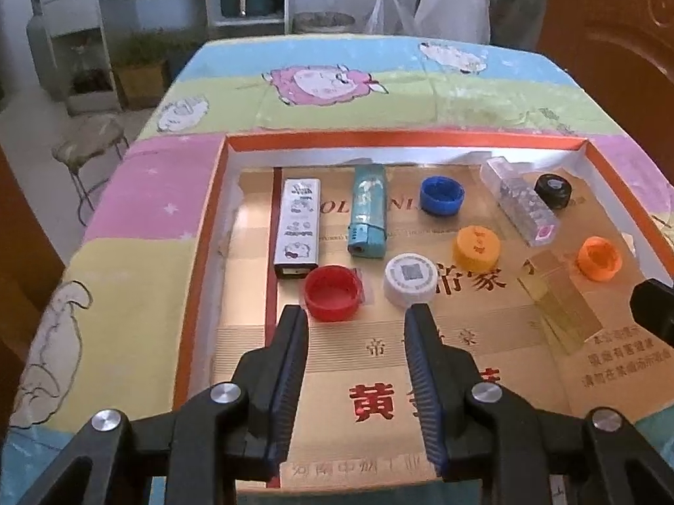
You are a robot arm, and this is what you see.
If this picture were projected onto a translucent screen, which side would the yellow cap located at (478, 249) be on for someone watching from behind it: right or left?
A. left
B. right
A

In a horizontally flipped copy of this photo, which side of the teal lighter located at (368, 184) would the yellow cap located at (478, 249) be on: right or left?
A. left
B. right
A

